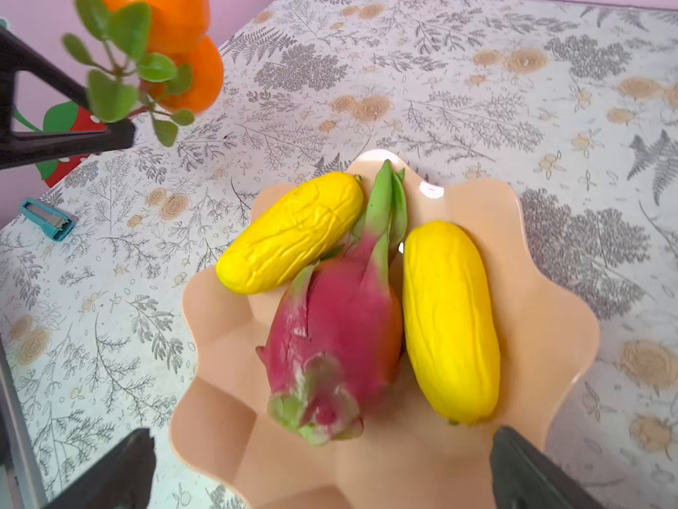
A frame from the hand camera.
The estimated distance from the salmon-pink fruit bowl at (545,325) to pixel (245,448) is 0.191 meters.
By my estimate, the magenta dragon fruit at (337,336) is 0.188 meters from the camera.
Of pixel (578,49) and pixel (245,448), the one in front from the camera's view is pixel (245,448).
